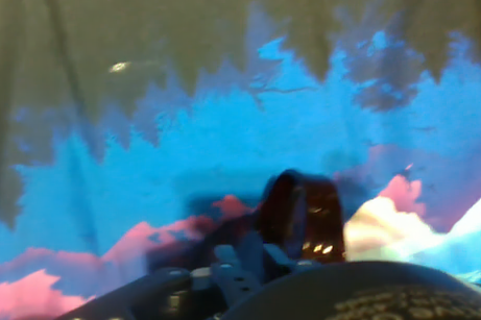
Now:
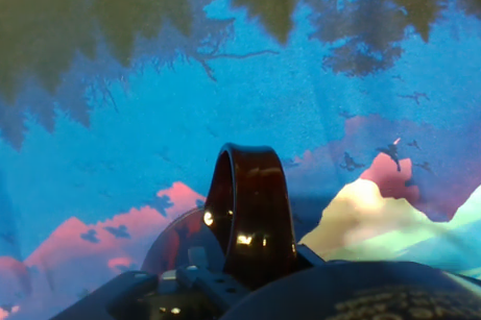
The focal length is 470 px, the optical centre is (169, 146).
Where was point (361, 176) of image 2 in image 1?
[380, 194]
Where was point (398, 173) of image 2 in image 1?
[409, 192]
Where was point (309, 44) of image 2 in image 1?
[342, 83]
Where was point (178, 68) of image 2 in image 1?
[234, 100]
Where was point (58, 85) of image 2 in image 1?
[135, 112]
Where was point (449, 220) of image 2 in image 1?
[447, 232]
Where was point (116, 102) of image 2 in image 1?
[181, 127]
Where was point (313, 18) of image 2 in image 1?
[347, 61]
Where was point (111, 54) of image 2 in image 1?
[179, 87]
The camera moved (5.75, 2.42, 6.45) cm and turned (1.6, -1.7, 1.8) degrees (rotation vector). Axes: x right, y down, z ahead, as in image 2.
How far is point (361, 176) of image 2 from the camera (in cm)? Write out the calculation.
Same point in image 1: (380, 194)
Lens distortion: small
Corrected for the turn = (380, 194) rotated by (-1.6, 1.7, -1.8) degrees = (399, 201)
Disparity in x = 399 − 361 = 38 px
Pixels from centre = 399 − 169 = 230 px
Depth = (focal length × move right − pixels from centre × move ahead) / disparity = (470 × 5.75 − 230 × 6.45) / 38 = (2702.5 − 1483.5) / 38 = 1219 / 38 = 32.1 cm
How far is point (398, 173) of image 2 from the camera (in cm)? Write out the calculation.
Same point in image 1: (409, 192)
Lens distortion: small
Corrected for the turn = (409, 192) rotated by (-1.6, 1.7, -1.8) degrees = (429, 198)
Disparity in x = 429 − 398 = 31 px
Pixels from centre = 429 − 169 = 260 px
Depth = (focal length × move right − pixels from centre × move ahead) / disparity = (470 × 5.75 − 260 × 6.45) / 31 = (2702.5 − 1677) / 31 = 1025.5 / 31 = 33.1 cm
